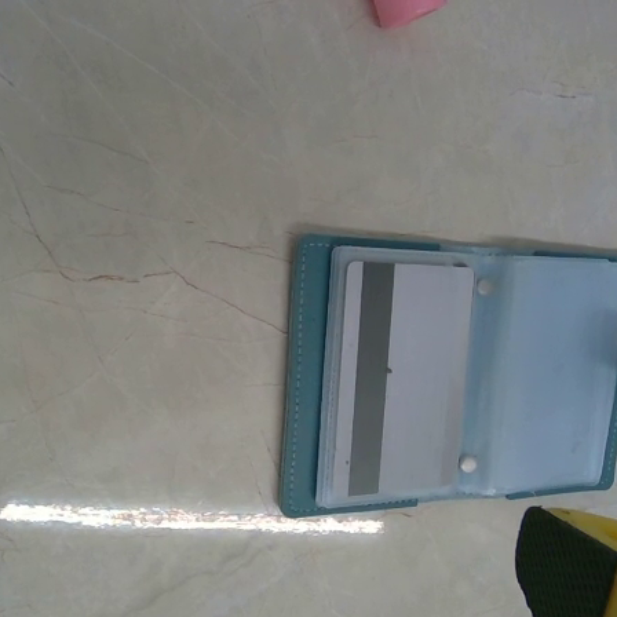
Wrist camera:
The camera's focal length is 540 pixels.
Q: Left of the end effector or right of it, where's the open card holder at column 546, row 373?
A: right
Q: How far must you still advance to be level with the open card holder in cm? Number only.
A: 11.9
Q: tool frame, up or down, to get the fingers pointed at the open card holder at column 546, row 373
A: down
